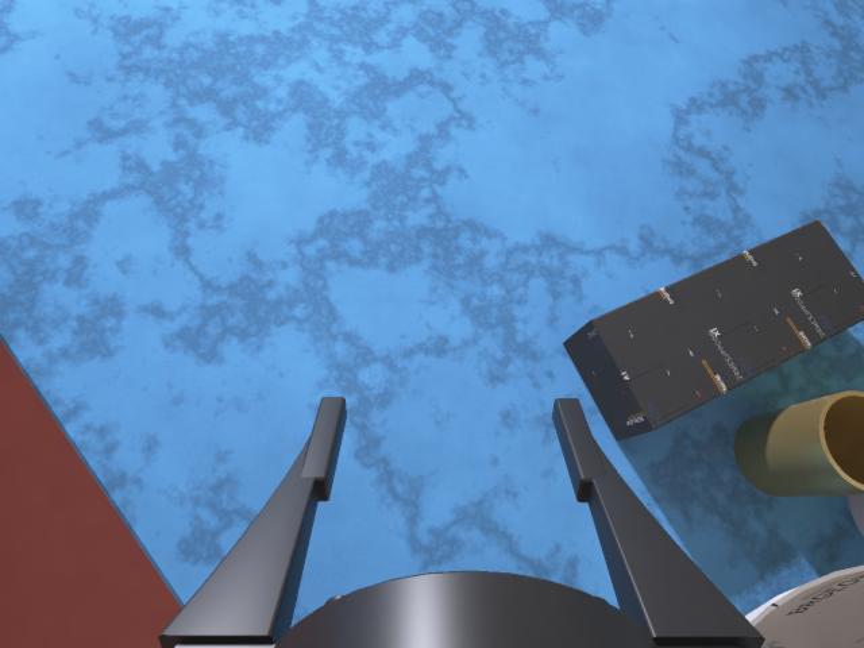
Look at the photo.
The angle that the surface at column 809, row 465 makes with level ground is 90°.
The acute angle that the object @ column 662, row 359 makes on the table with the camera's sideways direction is 26°.
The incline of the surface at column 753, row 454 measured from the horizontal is 89°.
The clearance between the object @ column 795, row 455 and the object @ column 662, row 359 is 0.7 inches.
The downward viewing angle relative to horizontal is 69°.
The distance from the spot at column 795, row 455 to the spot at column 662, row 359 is 2.6 inches.
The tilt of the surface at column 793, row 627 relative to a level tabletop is 58°.
